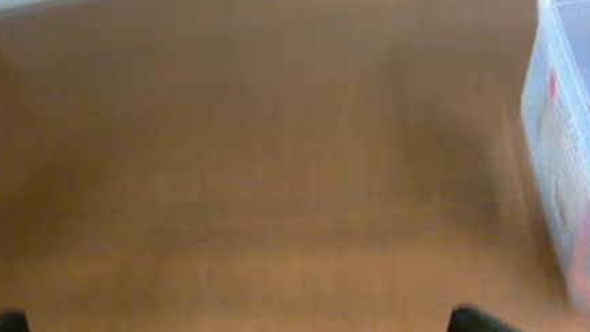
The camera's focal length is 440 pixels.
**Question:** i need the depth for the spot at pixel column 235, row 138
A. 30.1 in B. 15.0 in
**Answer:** B. 15.0 in

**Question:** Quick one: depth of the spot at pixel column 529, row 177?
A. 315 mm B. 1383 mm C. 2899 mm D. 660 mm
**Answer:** A. 315 mm

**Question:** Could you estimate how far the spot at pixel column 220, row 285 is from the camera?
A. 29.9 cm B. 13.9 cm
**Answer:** A. 29.9 cm

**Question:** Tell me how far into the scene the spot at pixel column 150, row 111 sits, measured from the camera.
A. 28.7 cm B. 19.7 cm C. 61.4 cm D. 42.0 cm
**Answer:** D. 42.0 cm

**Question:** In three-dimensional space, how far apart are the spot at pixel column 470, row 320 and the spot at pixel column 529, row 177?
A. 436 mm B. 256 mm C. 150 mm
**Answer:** B. 256 mm

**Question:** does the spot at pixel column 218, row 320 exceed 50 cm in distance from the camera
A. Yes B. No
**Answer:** B. No

